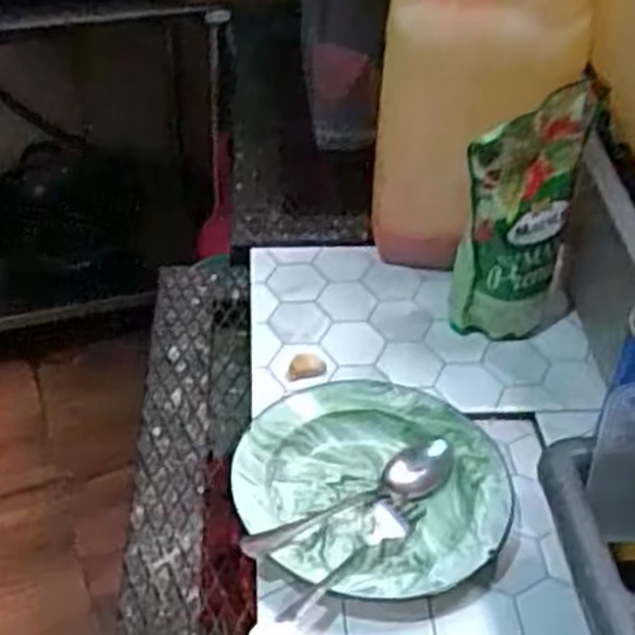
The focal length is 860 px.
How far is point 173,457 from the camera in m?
0.729

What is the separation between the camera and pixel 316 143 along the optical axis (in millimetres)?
1145

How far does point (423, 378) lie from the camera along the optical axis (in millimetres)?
800

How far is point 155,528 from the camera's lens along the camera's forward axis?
674 millimetres

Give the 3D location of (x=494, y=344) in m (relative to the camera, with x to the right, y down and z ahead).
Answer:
(0.171, 0.026, 0.837)

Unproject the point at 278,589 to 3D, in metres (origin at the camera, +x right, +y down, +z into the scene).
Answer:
(-0.029, 0.199, 0.630)

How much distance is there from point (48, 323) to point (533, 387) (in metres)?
1.293

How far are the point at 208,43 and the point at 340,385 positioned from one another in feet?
3.318

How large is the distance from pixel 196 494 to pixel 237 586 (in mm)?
93

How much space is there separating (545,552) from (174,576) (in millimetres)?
286

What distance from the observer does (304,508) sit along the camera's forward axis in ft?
2.252

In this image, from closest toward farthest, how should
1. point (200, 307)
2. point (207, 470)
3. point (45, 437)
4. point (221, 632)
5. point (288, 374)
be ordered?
point (221, 632) < point (207, 470) < point (288, 374) < point (200, 307) < point (45, 437)

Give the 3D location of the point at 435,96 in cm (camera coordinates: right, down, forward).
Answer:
(11.4, -21.3, 83.5)

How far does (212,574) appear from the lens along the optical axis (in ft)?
2.118

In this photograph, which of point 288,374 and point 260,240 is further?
point 260,240

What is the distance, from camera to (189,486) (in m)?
0.707

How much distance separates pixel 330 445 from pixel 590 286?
328 mm

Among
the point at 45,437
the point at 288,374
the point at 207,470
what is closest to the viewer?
the point at 207,470

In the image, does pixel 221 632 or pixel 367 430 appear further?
pixel 367 430

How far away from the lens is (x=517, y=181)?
0.746 metres

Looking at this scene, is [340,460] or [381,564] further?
[340,460]

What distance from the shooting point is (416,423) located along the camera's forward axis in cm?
73.9

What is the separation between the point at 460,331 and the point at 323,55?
382 millimetres
